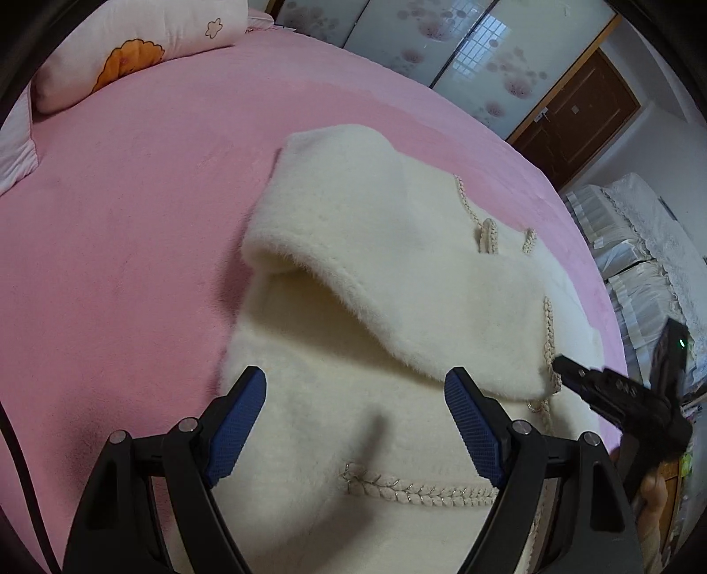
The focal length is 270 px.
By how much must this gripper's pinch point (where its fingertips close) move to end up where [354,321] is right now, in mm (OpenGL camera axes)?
(2, 20, -49)

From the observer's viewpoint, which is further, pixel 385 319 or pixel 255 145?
pixel 255 145

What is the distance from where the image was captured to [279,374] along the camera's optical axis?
0.14 metres

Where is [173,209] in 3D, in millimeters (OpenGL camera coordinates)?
(-140, 71, -172)

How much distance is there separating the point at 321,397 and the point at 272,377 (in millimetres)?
29

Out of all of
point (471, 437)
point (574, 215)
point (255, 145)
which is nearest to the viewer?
point (471, 437)

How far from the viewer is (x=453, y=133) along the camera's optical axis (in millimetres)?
624

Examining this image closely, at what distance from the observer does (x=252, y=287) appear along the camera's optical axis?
0.17 meters

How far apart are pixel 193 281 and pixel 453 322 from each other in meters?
0.20

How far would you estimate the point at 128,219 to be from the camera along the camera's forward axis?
0.493 feet

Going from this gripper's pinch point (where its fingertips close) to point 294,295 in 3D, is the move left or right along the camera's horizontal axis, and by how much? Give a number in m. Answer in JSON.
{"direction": "left", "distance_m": 0.036}

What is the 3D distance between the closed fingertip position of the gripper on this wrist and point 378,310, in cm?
3.8

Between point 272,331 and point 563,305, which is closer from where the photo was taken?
point 272,331

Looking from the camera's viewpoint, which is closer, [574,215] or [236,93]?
[236,93]

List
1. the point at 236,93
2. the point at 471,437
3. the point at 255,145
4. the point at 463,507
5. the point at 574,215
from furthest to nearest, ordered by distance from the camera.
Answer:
the point at 574,215
the point at 236,93
the point at 255,145
the point at 463,507
the point at 471,437

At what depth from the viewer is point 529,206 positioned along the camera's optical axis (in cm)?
58.4

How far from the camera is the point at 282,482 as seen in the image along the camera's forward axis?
106mm

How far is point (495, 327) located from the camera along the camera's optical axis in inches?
8.98

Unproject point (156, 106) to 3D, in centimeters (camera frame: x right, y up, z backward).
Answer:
(-26.4, 26.1, -22.2)

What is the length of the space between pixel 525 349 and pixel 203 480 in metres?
0.28

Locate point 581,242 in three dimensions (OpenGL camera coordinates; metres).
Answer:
(0.914, 0.227, -0.773)

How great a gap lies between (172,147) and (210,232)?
13.4 cm

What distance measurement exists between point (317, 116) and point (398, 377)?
372 millimetres

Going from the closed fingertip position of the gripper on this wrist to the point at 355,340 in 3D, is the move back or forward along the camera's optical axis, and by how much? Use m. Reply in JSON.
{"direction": "forward", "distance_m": 0.042}

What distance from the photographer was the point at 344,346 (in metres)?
0.17

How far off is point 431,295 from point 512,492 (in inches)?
6.97

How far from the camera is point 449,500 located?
13.7 cm
